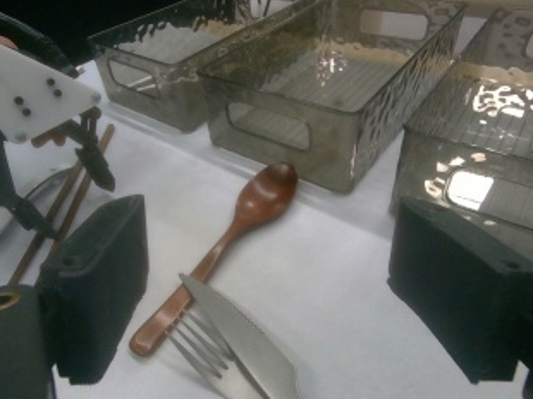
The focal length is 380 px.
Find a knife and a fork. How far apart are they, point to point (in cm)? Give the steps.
Knife: at (272, 370), depth ≈ 19.9 cm
Fork: at (208, 355), depth ≈ 21.6 cm
Offset in the image plane ≈ 3.5 cm
Depth offset = 21.6 - 19.9 = 1.7 cm
Total distance = sqrt(offset in the image plane^2 + depth offset^2) = sqrt(3.5^2 + 1.7^2) = 3.9 cm
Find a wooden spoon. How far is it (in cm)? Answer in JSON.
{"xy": [267, 195], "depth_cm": 28.8}
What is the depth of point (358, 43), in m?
0.478
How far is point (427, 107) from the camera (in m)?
0.261
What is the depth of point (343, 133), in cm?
26.5
